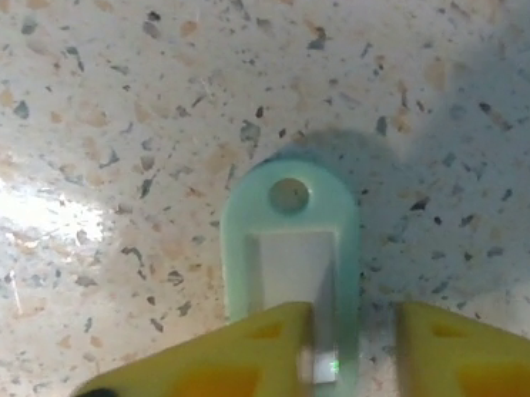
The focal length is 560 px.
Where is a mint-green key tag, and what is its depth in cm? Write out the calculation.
Location: (292, 246)
Edge pixels: (225, 288), (358, 288)
Apparent span = 358 - 225 = 133 px
True span ≈ 2.2 cm
Depth = focal length · true span / apparent span = 560 · 2.2 / 133 = 9.3 cm
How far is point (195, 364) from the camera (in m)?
0.071
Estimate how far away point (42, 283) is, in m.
0.087
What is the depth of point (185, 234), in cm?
8.9
